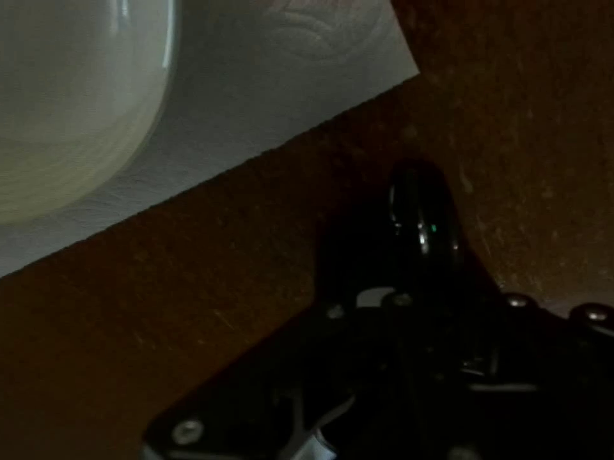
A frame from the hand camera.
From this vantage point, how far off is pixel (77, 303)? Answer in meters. 0.291 meters from the camera.
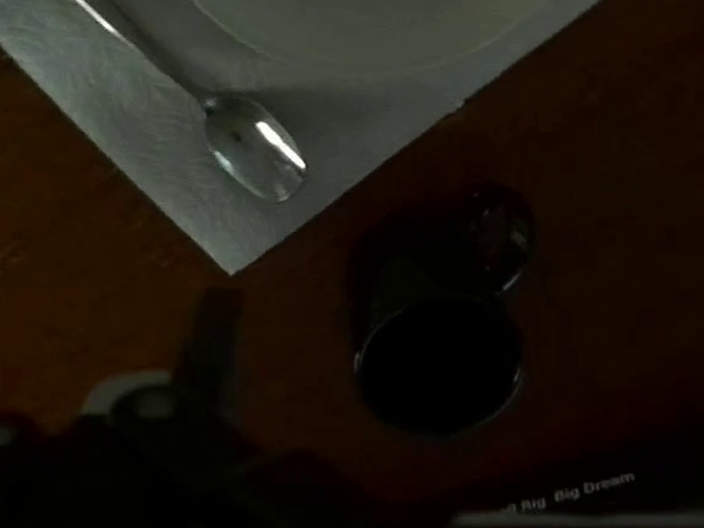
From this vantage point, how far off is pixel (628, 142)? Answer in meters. 0.488 meters from the camera.
